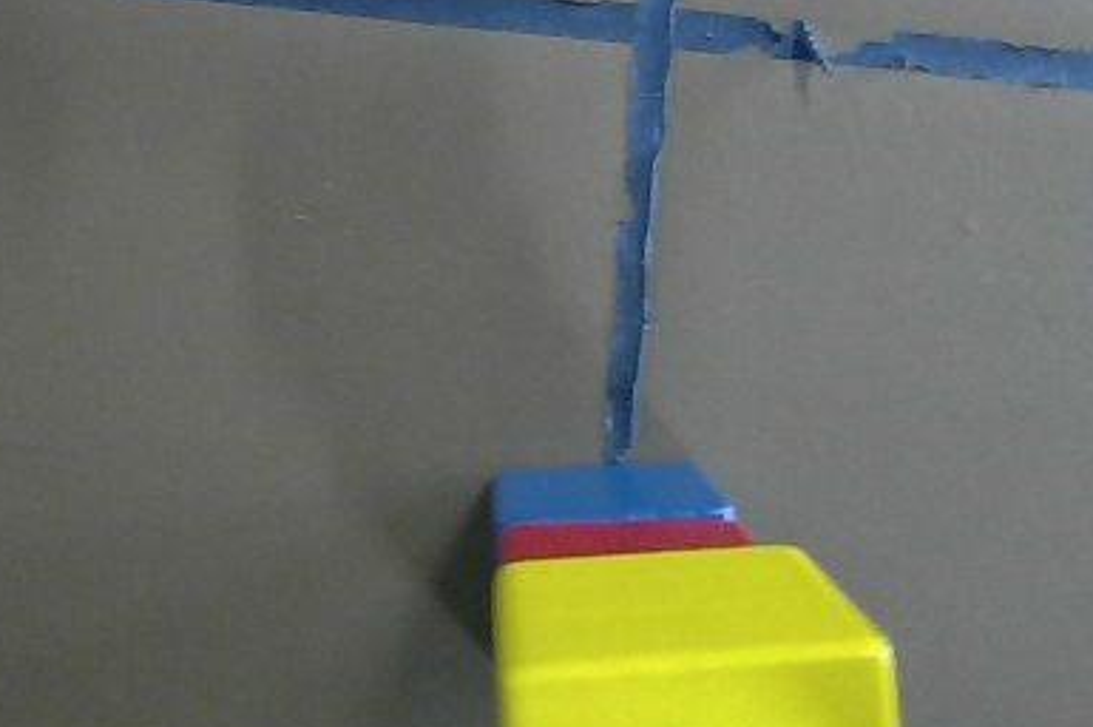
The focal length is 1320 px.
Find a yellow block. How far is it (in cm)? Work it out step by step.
Pixel: (696, 700)
Edge pixels: (504, 721), (895, 695)
Apparent span = √((895 - 504)² + (721 - 695)²) = 392 px
Actual span ≈ 5.7 cm
Distance from the camera = focal length · actual span / apparent span = 1320 · 5.7 / 392 = 19.2 cm
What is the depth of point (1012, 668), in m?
0.32
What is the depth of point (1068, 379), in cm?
32.3
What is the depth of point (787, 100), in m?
0.32
